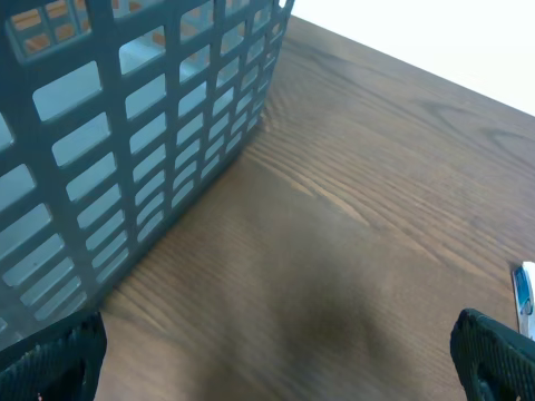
> The distance from the gripper fingertips to the basket at 90,96 is what?
A. 6.5 cm
B. 10.5 cm
B. 10.5 cm
